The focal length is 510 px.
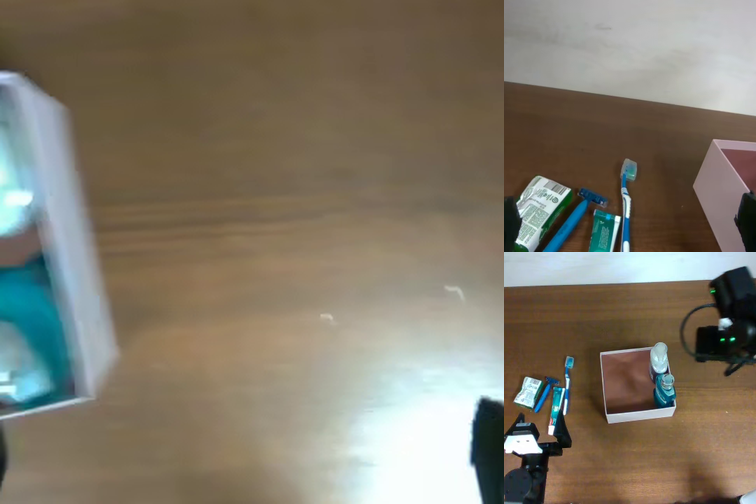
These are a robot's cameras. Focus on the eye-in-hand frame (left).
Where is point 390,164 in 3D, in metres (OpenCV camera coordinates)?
(0.102, -0.065, 0.382)

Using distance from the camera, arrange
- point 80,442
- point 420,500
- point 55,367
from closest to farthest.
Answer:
1. point 55,367
2. point 80,442
3. point 420,500

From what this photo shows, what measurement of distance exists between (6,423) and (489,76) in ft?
1.476

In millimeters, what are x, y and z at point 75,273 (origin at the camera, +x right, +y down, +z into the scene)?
(-111, 13, 311)

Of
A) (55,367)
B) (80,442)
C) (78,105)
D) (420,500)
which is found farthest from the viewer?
(420,500)

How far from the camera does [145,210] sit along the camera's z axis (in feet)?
1.214

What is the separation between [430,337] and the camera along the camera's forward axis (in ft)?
1.312

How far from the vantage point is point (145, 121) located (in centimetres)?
36.4

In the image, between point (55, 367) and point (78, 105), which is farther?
point (78, 105)

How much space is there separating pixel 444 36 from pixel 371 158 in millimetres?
102

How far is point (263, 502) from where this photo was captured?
0.402 meters

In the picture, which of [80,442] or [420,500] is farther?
[420,500]

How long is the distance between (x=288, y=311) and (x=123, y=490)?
192 millimetres

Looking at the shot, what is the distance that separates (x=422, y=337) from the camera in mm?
399

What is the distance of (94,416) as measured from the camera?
0.383 m

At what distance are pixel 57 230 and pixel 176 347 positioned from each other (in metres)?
0.138

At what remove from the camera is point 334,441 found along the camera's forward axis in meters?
0.402

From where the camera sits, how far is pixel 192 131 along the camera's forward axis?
36.7cm

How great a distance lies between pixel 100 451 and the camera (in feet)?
1.268

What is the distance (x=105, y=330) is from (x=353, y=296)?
0.187m

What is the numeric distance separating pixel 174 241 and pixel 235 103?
0.111 m

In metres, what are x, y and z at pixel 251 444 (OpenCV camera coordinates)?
(-0.001, 0.151, 0.396)
